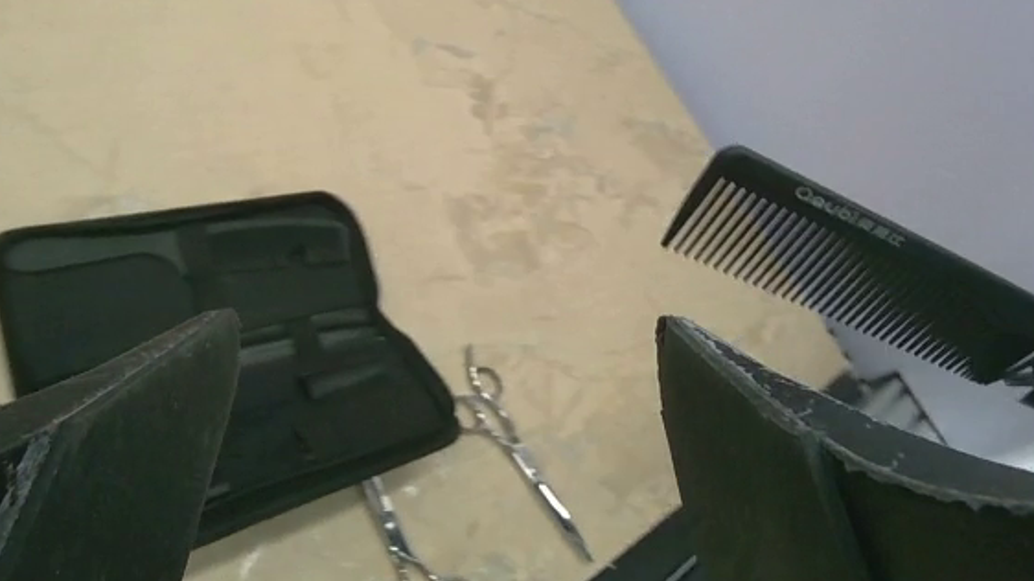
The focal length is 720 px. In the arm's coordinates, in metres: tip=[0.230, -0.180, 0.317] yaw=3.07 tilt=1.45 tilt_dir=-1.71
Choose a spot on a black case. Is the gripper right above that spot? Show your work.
Black case: pixel (339, 398)
Spot straight below the gripper: (195, 555)
Offset right in the image: about 0.062 m
Offset up in the image: about 0.088 m
Image right, in the arm's axes = (cos(yaw), sin(yaw)) = (cos(3.07), sin(3.07)) = (-0.997, 0.072)
Image up, in the arm's axes = (-sin(yaw), cos(yaw)) = (-0.072, -0.997)
Move = offset right * image right + offset up * image up = 0.062 * (-0.997, 0.072) + 0.088 * (-0.072, -0.997) = (-0.068, -0.083) m
New position = tip + move = (0.230, -0.180) + (-0.068, -0.083) = (0.162, -0.263) m
Length of the move = sqrt((-0.068)^2 + (-0.083)^2) = 0.107 m
Lined up (within 0.02 m)? 0.107 >= 0.02, so no
